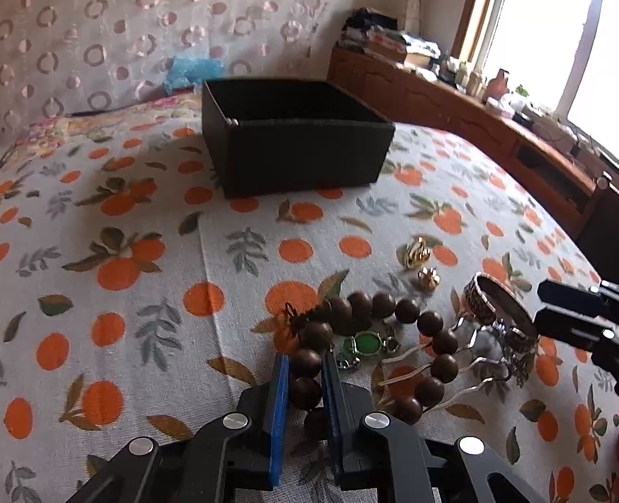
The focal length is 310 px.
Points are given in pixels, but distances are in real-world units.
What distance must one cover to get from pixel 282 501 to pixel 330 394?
0.050 meters

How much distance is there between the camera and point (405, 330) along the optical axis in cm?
15.5

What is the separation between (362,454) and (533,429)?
136 mm

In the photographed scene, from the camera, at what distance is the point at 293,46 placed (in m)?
1.775

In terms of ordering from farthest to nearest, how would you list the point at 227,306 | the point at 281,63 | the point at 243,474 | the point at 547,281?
the point at 281,63, the point at 547,281, the point at 227,306, the point at 243,474

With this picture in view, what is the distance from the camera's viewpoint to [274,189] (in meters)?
0.215

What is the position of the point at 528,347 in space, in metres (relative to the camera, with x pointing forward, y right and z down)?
(0.137, 0.126, 0.051)

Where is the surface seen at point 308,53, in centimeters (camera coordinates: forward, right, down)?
(185.9, -0.4, -141.8)

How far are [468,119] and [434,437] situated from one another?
148.3 centimetres

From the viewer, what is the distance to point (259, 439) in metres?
0.070

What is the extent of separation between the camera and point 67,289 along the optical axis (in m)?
0.131

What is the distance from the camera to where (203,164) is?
0.236 m

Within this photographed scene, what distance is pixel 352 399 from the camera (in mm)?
86

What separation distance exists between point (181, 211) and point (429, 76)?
172.6 centimetres

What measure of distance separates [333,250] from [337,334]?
60mm

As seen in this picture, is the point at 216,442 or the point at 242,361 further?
the point at 242,361

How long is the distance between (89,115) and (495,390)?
1505 millimetres

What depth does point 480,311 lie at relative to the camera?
150mm

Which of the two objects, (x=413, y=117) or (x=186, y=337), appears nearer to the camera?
(x=186, y=337)

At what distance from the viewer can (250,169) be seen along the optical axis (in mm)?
194

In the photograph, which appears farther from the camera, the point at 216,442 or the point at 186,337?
the point at 186,337

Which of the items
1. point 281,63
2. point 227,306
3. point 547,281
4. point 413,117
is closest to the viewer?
point 227,306

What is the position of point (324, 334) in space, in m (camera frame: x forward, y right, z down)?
(0.129, 0.006, 0.036)
